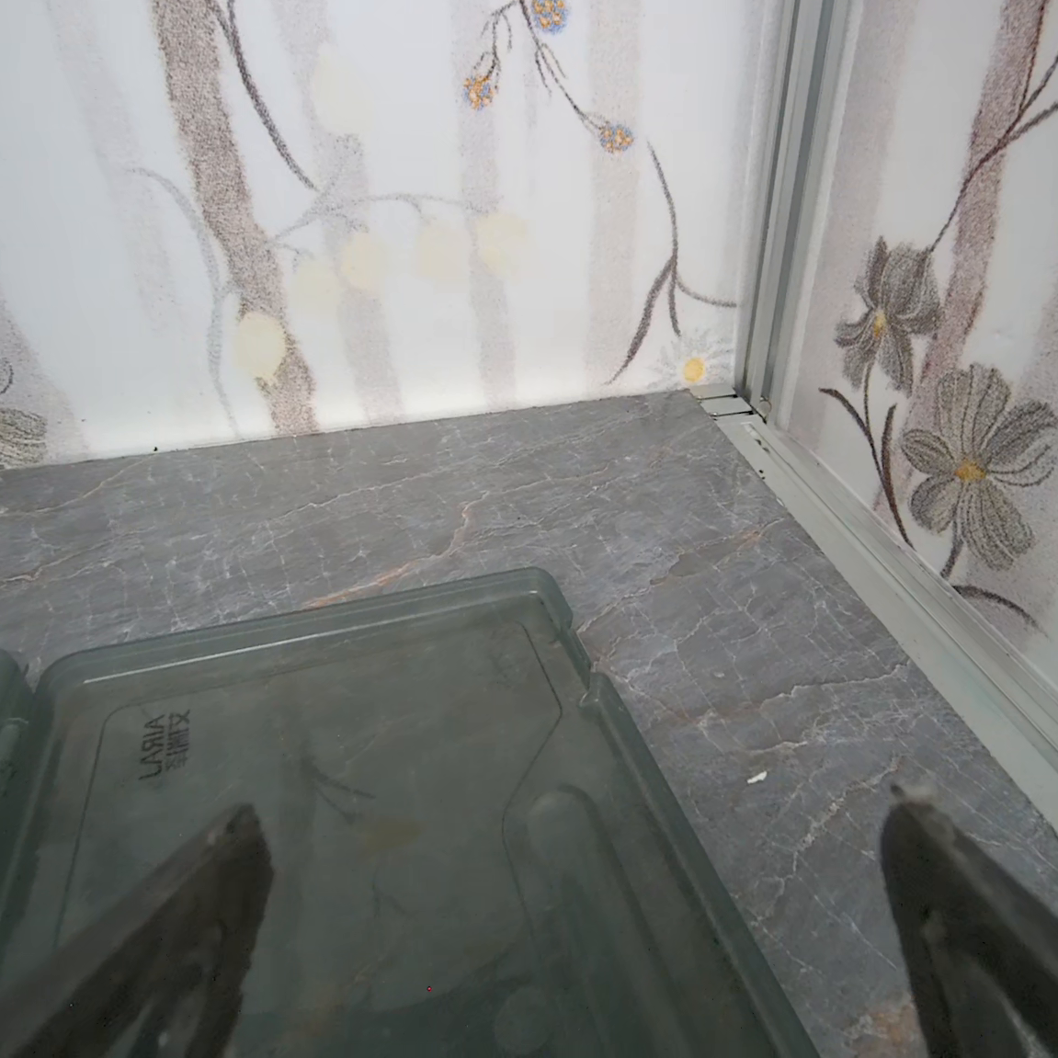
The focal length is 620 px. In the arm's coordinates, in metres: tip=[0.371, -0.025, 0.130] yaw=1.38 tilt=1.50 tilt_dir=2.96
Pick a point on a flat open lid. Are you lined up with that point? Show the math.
Flat open lid: at (337, 767)
Going straight down, the gripper lands: below the picture
Offset right in the picture ≈ -0.092 m
Offset up in the picture ≈ 0.096 m
Picture right, in the arm's axes = (cos(yaw), sin(yaw)) = (cos(1.38), sin(1.38)) = (0.190, 0.982)
Picture up, in the arm's axes = (-sin(yaw), cos(yaw)) = (-0.982, 0.190)
Move = offset right * picture right + offset up * picture up = -0.092 * (0.190, 0.982) + 0.096 * (-0.982, 0.190) = (-0.112, -0.072) m
New position = tip + move = (0.371, -0.025) + (-0.112, -0.072) = (0.259, -0.097) m
Distance to move = sqrt((-0.112)^2 + (-0.072)^2) = 0.133 m
Lined up (within 0.02 m)? 0.133 >= 0.02, so no
